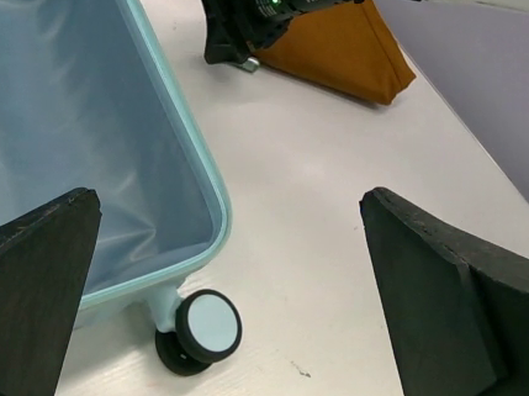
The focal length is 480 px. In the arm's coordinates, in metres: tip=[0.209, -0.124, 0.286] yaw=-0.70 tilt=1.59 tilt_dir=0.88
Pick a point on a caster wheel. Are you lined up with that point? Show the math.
Caster wheel: pixel (173, 354)
Spot straight below the gripper: (74, 393)
Error right in the image ~ 0.067 m
Error up in the image ~ 0.030 m
Image right, in the arm's axes = (cos(yaw), sin(yaw)) = (cos(-0.70), sin(-0.70)) = (0.765, -0.644)
Image up, in the arm's axes = (-sin(yaw), cos(yaw)) = (0.644, 0.765)
Move = error right * image right + error up * image up = 0.067 * (0.765, -0.644) + 0.030 * (0.644, 0.765) = (0.071, -0.020) m
Target = tip + move = (0.209, -0.124) + (0.071, -0.020) = (0.280, -0.144) m
Distance to move = sqrt(0.071**2 + (-0.020)**2) = 0.074 m
Lined up (within 0.02 m)? 0.074 >= 0.02, so no
